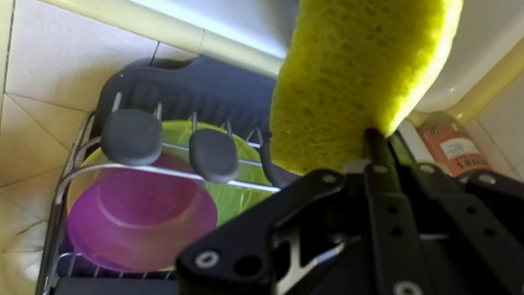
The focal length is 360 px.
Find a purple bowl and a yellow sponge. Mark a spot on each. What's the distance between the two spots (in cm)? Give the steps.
Purple bowl: at (145, 212), depth ≈ 36.7 cm
Yellow sponge: at (381, 7), depth ≈ 13.8 cm
Gap across the image ≈ 23.9 cm
Depth gap = 36.7 − 13.8 = 22.9 cm
Total distance = √(gap across the image² + depth gap²) = √(23.9² + 22.9²) = 33.1 cm
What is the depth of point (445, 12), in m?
0.13
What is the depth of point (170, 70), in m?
0.34
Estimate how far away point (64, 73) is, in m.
0.34
